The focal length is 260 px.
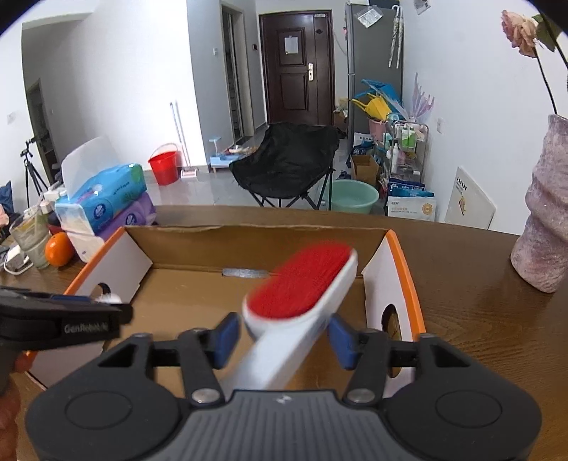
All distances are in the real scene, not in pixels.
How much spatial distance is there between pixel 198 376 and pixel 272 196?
1.308 m

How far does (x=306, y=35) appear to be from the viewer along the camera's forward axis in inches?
122.50

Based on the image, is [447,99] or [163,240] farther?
[447,99]

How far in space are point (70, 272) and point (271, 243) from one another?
36.5 centimetres

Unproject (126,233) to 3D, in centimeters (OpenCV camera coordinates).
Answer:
(-20.8, -3.1, 30.1)

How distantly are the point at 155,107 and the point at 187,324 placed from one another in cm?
285.1

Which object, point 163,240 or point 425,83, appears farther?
point 425,83

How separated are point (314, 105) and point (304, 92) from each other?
0.284 metres

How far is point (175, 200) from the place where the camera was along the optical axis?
88.71 inches

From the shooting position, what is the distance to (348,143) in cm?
269.0

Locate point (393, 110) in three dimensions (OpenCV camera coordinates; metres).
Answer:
(0.907, -1.225, 1.839)

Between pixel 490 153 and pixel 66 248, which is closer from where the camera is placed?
pixel 66 248

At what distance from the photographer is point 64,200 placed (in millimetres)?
283

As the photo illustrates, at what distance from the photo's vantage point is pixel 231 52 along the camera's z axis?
2677 millimetres

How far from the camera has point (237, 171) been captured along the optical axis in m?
1.403

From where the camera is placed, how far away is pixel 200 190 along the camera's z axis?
2.356 m

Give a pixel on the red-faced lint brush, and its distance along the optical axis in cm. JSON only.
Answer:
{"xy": [302, 283], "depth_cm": 15.1}

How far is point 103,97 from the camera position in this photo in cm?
215.6
